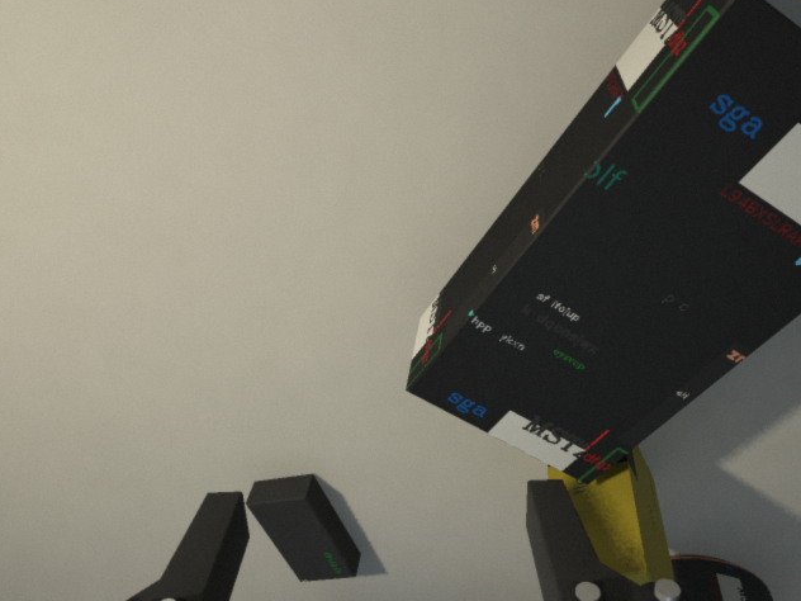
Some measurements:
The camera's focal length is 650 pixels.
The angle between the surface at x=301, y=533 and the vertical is 90 degrees.
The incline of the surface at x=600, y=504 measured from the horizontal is 90 degrees.
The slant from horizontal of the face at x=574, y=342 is 0 degrees.
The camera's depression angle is 54 degrees.
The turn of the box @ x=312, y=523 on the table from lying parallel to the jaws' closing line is 73 degrees.
